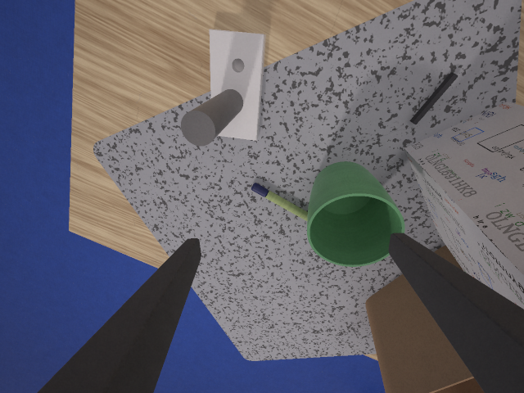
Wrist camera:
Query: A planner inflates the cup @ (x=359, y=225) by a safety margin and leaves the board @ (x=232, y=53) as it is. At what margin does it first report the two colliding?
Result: 5.2 centimeters
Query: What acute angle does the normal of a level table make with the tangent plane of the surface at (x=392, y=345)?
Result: 0°
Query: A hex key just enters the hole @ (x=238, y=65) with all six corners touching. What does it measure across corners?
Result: 0.8 centimeters
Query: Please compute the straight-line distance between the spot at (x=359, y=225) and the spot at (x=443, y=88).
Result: 10.1 centimeters
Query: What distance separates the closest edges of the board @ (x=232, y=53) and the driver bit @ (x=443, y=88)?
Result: 9.8 centimeters
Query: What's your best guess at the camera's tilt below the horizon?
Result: 58°
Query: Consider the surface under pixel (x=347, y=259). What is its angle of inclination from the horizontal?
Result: 89°
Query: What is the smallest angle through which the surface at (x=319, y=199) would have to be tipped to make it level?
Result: 88°
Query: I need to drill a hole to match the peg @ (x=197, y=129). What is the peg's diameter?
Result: 1.6 centimeters
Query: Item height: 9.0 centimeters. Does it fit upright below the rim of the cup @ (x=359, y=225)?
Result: no
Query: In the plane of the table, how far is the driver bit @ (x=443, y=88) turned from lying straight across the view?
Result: 63°
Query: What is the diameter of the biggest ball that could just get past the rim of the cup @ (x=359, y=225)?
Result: 5.2 centimeters
